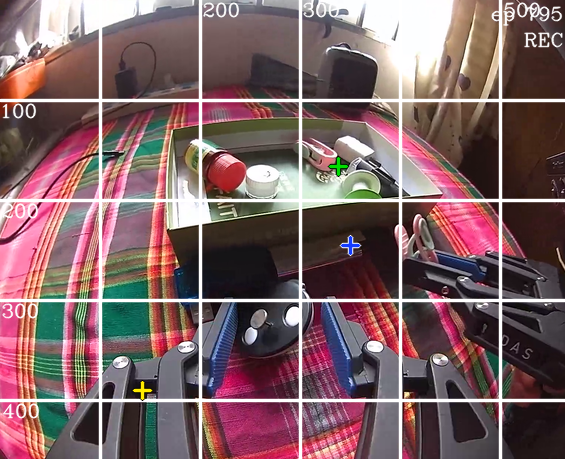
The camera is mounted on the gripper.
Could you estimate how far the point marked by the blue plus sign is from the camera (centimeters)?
approx. 15.9 cm
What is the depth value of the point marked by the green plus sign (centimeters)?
approx. 24.3 cm
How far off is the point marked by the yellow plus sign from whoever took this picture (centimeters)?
approx. 5.5 cm
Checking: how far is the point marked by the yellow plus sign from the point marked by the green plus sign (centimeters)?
approx. 25.3 cm
